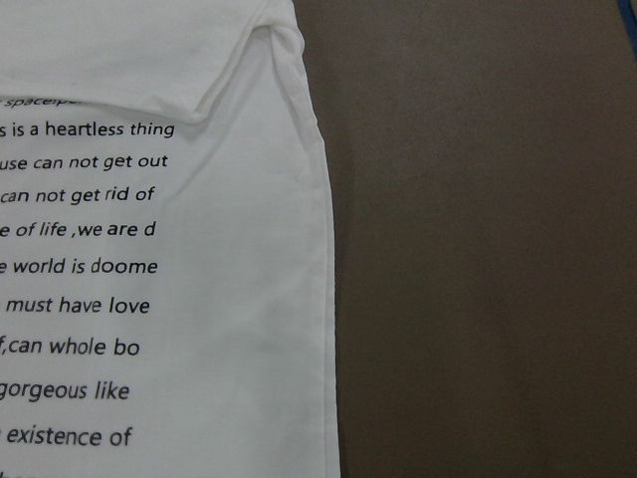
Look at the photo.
pixel (479, 258) distance to camera (meters) = 0.249
pixel (305, 72) distance to camera (meters) = 0.291
pixel (418, 436) distance to camera (meters) = 0.223
pixel (450, 332) distance to camera (meters) = 0.238
pixel (276, 371) distance to camera (meters) = 0.236
